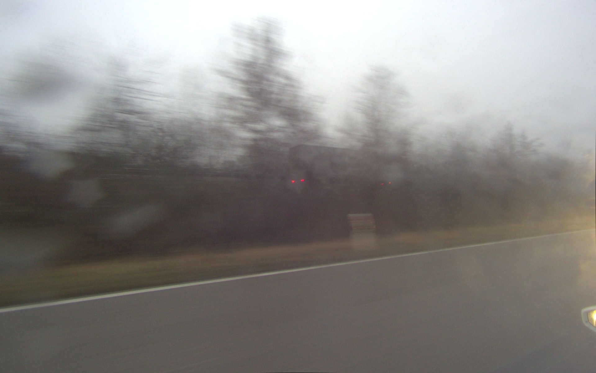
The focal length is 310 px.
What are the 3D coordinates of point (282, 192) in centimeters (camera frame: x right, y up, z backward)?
(-70, -16, -1233)

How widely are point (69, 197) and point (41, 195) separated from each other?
0.57 metres

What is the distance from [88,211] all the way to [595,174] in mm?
42203

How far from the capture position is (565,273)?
233 inches

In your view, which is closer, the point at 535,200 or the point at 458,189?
the point at 458,189

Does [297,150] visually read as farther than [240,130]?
Yes

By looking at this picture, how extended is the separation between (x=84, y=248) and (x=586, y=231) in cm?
1687

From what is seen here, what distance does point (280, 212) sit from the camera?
35.8ft

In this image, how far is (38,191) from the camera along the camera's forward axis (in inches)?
306

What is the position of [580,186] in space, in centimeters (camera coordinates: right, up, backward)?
(2298, 15, -2502)

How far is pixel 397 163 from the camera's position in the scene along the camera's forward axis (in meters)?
14.2

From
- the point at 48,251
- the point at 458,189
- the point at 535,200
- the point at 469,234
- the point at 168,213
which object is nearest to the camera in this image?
the point at 48,251

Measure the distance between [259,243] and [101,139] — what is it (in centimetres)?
734

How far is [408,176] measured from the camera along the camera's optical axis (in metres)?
14.7

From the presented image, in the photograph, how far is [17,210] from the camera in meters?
7.09

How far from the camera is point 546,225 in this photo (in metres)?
12.8

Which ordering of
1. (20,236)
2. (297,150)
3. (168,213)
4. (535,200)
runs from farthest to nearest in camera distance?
(535,200)
(297,150)
(168,213)
(20,236)

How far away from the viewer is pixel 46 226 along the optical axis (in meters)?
7.74

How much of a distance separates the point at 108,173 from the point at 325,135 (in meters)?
8.26

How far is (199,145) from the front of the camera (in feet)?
38.4

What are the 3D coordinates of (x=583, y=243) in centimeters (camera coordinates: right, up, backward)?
(815, -152, -879)

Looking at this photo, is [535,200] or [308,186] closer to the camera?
[308,186]

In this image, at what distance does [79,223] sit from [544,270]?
35.3ft
